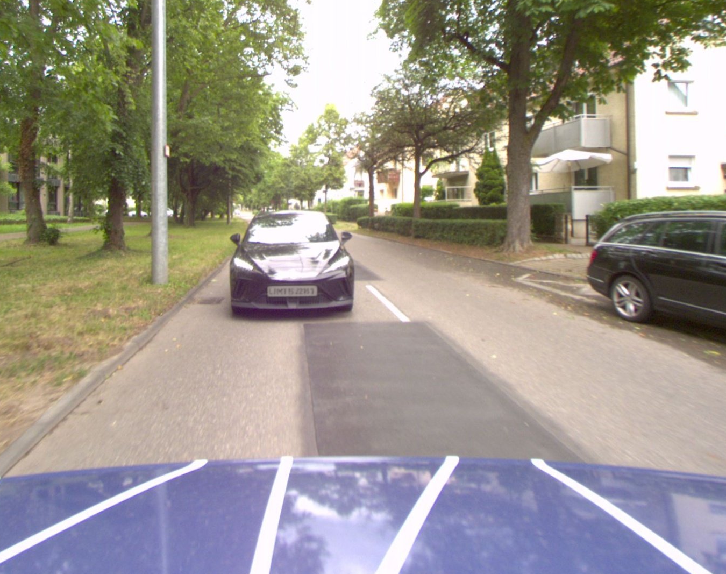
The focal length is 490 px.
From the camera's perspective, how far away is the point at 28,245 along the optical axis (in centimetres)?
1626

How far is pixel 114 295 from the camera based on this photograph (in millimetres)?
8107

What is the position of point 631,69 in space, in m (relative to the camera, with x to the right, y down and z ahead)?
(6.66, -5.55, 12.86)

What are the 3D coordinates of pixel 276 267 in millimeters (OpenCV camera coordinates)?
(-1363, -307, 7451)

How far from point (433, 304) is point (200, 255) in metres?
8.56

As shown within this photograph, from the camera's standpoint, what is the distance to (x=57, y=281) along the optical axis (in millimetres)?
9884

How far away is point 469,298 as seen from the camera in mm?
9590

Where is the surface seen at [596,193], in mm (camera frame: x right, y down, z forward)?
(9042, -3835, 20799)

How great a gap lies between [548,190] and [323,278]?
20984mm

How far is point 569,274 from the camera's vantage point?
1278 centimetres

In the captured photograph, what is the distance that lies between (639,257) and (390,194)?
42082 millimetres

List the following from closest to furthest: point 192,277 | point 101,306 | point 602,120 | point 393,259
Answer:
point 101,306, point 192,277, point 393,259, point 602,120

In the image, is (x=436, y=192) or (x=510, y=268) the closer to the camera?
(x=510, y=268)

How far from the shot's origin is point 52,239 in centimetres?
1650

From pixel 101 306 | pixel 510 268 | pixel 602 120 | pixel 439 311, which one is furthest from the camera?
pixel 602 120

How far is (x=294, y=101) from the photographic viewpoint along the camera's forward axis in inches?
1402

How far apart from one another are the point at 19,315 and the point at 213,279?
191 inches

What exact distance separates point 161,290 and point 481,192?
23.8 meters

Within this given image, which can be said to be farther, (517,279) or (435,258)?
(435,258)

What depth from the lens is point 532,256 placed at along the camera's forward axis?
48.0ft

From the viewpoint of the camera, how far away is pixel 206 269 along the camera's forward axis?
11.6 metres

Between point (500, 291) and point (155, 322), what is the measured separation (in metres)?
6.72

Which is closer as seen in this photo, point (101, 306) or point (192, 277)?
point (101, 306)
